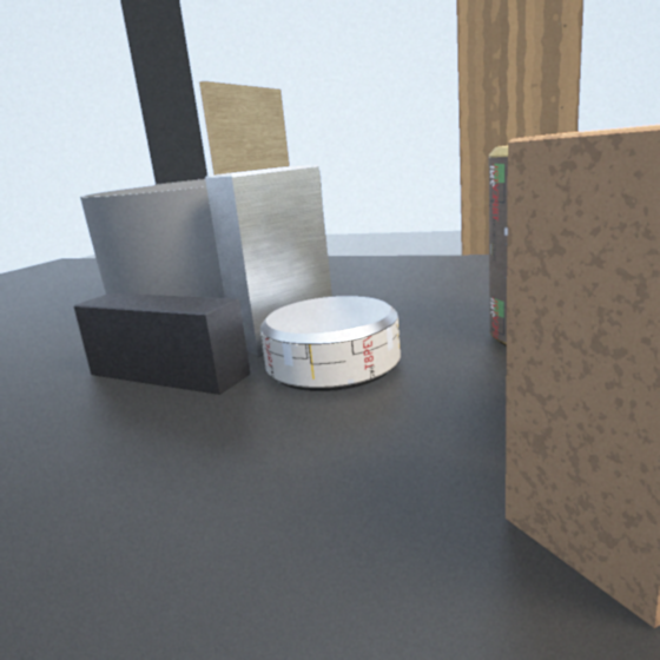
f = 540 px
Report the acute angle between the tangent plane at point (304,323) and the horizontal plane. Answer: 0 degrees
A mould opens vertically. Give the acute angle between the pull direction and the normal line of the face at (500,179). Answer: 90 degrees
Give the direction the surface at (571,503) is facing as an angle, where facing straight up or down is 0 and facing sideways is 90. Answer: 90 degrees
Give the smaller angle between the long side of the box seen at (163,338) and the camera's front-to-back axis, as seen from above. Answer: 61 degrees
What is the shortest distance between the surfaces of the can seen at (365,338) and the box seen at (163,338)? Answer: 1.0 cm
